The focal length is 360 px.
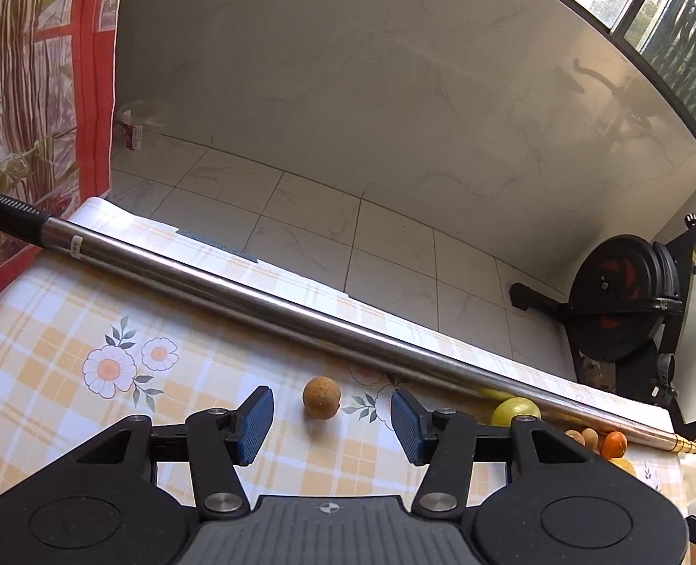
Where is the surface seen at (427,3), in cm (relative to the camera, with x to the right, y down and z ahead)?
(23.5, -80.4, 79.9)

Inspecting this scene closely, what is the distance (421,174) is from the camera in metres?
1.214

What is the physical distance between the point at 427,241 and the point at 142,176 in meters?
1.017

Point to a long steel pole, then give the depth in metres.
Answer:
(288,311), 0.261 metres

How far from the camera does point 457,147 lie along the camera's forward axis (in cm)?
112.0

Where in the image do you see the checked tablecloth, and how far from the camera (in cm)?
[59,331], 19.9 cm

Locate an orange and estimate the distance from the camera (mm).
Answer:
[615,444], 298 mm

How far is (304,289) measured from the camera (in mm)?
325

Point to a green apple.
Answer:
[515,412]

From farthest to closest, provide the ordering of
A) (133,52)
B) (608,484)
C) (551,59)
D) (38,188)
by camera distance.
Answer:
(133,52) > (551,59) > (38,188) > (608,484)

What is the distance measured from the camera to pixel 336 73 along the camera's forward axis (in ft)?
3.271

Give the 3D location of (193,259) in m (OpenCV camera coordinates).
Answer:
(-0.134, -0.022, 0.298)

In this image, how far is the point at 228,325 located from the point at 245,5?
108.0 centimetres

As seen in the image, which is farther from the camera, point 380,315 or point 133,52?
point 133,52

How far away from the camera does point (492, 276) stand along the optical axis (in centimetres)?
133.0

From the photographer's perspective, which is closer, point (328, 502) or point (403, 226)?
point (328, 502)

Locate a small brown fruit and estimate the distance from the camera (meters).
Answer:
[322, 399], 0.228 meters

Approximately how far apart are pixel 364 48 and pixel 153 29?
2.336 feet

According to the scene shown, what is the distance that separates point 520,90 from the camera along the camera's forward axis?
93.5 cm

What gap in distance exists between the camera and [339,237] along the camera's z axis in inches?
45.18

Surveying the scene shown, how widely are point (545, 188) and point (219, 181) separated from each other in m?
1.137

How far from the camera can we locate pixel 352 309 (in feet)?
1.082
